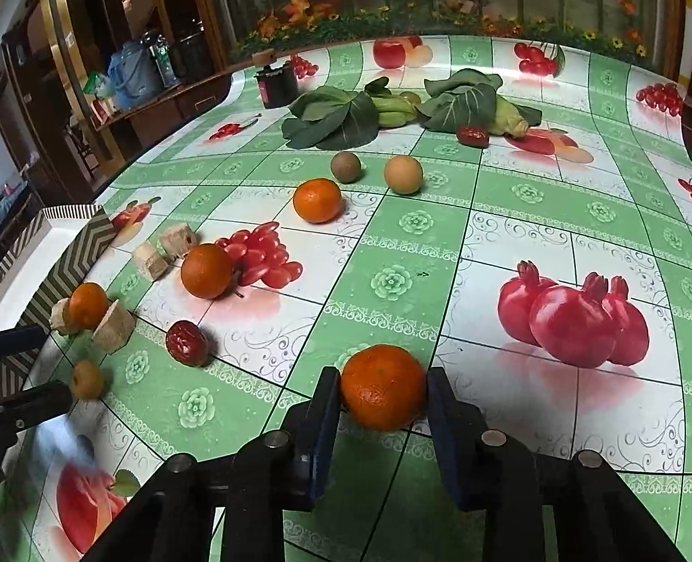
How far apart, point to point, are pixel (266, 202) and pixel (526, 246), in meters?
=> Roughly 0.184m in a straight line.
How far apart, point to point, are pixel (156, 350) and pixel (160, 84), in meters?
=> Roughly 1.715m in a straight line.
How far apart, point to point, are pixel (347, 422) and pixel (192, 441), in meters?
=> Roughly 0.075m in a straight line.
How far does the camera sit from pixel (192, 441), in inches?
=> It's about 4.9in away.
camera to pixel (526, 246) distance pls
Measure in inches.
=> 6.5in or so.
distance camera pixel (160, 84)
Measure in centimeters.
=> I'd say 122.8cm.
